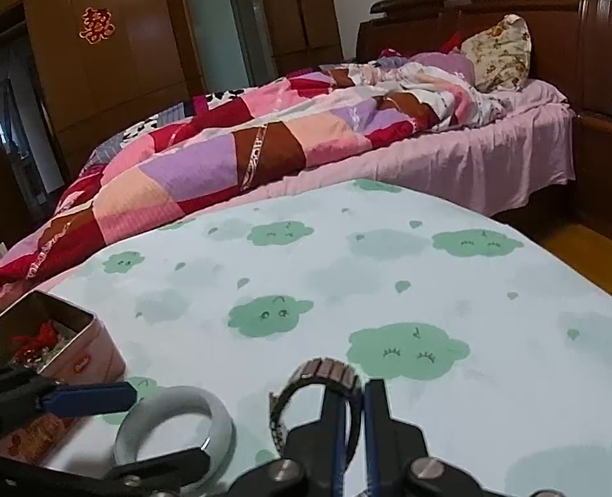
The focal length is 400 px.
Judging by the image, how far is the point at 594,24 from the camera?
1.042m

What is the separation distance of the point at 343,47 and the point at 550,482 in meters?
3.831

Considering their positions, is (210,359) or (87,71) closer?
(210,359)

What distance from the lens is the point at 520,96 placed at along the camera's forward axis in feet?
4.187

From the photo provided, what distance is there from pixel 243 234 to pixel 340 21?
139.64 inches

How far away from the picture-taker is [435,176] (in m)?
1.073

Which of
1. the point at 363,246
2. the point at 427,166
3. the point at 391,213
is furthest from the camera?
the point at 427,166

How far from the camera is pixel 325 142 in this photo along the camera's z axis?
3.514 feet

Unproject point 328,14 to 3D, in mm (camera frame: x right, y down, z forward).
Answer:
(148, -2187, 3240)

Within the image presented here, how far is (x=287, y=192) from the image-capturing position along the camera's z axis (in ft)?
3.220

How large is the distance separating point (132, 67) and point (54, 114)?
75.4cm

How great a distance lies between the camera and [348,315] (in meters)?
0.260

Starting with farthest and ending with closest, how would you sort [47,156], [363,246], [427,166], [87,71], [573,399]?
[47,156] > [87,71] > [427,166] > [363,246] > [573,399]

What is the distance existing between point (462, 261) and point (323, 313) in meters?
0.107

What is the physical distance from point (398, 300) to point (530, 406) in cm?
11.8

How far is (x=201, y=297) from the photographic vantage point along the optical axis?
1.075 feet

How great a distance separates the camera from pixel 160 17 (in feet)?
9.065

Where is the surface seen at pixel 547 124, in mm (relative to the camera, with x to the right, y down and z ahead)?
(832, -465, 1171)

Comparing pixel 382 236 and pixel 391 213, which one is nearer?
pixel 382 236

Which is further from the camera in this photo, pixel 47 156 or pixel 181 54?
pixel 47 156

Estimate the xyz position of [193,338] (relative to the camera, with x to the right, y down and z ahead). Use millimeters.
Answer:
(-85, 65, 282)

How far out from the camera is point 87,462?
0.641 feet

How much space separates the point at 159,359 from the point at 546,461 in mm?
256
